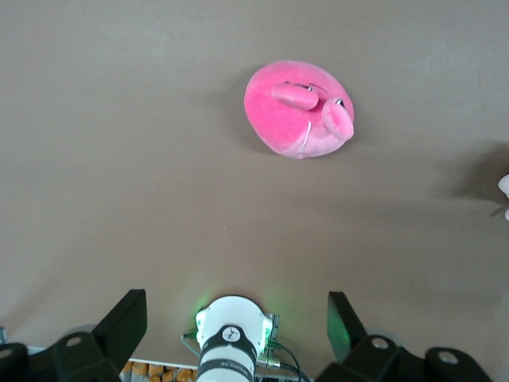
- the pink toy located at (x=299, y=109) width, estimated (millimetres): 151
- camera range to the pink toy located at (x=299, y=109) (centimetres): 43.9
